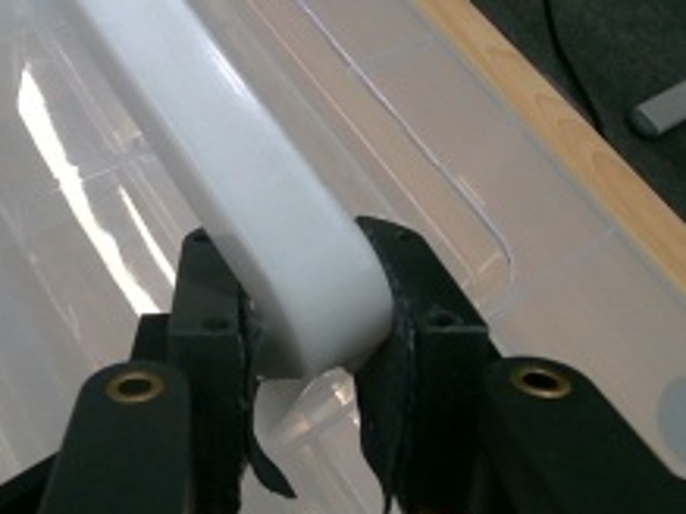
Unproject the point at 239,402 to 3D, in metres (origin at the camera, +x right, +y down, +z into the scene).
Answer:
(-0.012, 0.016, 0.076)

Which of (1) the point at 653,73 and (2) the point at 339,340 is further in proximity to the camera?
(1) the point at 653,73

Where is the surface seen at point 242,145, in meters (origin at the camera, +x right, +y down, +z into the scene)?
(-0.014, -0.015, 0.091)

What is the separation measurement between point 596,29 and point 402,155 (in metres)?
1.275

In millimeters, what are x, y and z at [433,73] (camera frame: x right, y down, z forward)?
(53, -110, 414)

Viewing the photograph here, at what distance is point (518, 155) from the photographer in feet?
1.324

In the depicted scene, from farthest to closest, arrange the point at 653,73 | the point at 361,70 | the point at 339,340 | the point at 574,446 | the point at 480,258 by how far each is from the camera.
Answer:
the point at 653,73, the point at 361,70, the point at 480,258, the point at 339,340, the point at 574,446

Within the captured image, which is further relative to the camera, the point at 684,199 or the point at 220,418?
the point at 684,199

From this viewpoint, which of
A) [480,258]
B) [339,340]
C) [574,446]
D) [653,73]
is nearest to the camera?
[574,446]

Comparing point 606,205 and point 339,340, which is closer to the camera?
point 339,340

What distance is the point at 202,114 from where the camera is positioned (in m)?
0.092

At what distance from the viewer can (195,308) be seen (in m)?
0.080

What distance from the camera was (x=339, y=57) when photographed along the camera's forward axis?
15.79 inches

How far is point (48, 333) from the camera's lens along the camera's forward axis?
0.944 feet

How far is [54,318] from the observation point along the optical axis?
0.292 m

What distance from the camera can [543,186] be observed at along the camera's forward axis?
1.308 ft

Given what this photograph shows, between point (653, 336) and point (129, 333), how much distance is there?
0.865ft

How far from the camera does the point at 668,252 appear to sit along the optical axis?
401 millimetres

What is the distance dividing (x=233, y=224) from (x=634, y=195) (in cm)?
37.3

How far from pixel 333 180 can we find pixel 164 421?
0.306 metres

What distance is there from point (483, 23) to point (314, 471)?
11.81 inches

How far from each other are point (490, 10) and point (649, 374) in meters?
1.217

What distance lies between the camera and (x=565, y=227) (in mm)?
391
